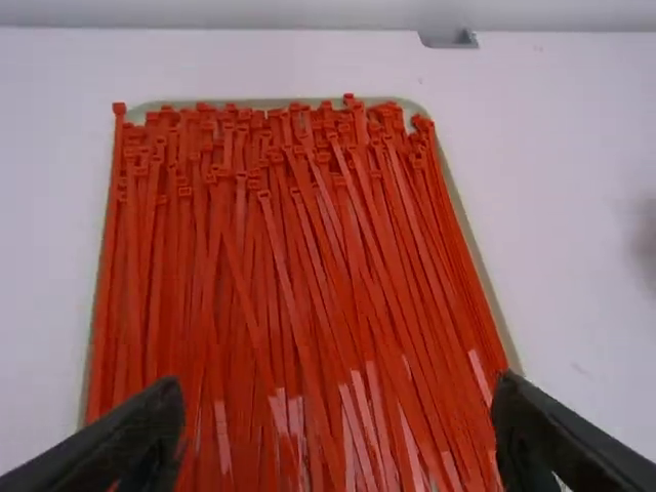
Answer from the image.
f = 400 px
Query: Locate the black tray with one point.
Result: I don't see a black tray.
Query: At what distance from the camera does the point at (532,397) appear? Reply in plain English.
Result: I'd say 7.8 cm.
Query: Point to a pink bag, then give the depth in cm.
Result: This photo doesn't show any pink bag.
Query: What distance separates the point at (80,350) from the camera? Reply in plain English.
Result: It's about 23.4 cm away.
